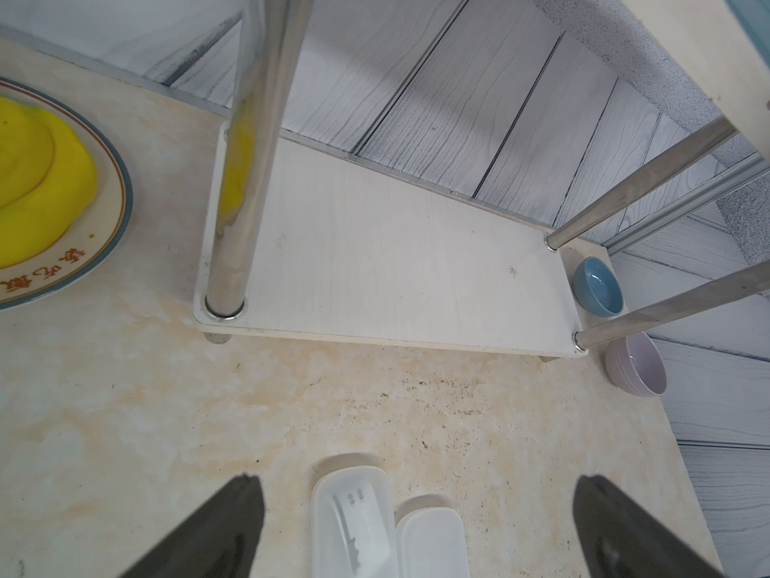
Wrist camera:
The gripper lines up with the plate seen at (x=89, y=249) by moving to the left.
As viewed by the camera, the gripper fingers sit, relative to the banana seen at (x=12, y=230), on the right.
